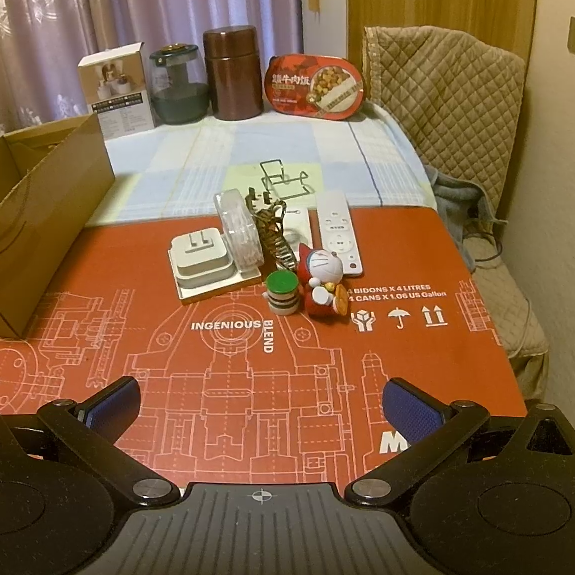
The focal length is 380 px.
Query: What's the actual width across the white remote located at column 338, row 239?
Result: 1.6 inches
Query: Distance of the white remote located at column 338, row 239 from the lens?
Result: 16.4 inches
